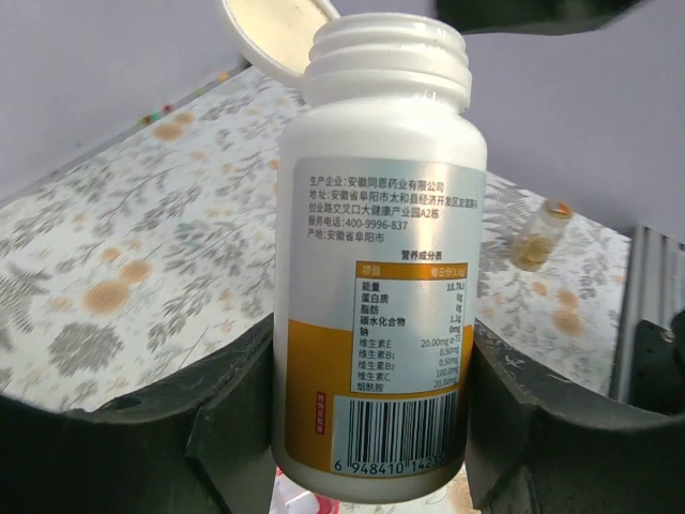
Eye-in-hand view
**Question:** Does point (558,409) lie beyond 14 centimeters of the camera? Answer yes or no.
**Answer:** No

